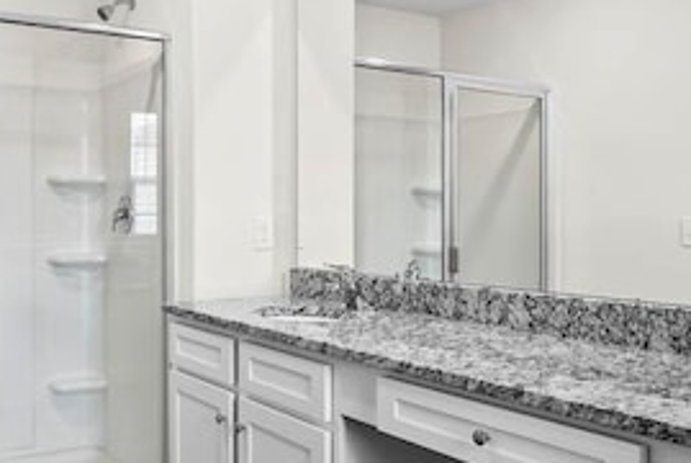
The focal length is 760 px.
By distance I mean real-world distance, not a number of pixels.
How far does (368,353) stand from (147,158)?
1.55m

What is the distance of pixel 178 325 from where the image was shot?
255cm

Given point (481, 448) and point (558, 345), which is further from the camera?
point (558, 345)

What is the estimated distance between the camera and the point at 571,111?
2.06m

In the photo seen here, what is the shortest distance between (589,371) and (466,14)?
3.78ft

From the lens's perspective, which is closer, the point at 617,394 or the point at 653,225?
the point at 617,394

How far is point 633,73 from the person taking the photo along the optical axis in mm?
1920

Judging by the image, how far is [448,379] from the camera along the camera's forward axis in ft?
5.11

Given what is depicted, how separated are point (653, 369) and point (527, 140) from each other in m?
0.75

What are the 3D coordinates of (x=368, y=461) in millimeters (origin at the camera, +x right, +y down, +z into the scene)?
(43, 554, 1888)

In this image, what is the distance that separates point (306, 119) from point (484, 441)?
5.13 ft

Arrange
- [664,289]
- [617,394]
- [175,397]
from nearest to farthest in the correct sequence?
[617,394], [664,289], [175,397]

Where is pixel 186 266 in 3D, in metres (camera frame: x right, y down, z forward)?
(-0.61, 0.13, 2.81)

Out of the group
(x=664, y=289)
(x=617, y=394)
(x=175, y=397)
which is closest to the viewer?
(x=617, y=394)

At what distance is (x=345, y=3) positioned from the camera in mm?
2639

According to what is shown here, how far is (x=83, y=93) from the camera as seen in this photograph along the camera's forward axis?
9.59 ft

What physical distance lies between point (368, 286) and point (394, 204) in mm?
291

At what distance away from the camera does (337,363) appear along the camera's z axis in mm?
1876

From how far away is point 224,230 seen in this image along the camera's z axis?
285 cm

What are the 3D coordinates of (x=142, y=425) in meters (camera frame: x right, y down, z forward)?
(-0.82, 0.77, 2.96)

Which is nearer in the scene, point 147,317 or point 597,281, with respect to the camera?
point 597,281

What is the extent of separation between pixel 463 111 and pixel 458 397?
1.03 metres

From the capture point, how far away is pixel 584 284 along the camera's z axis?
202cm
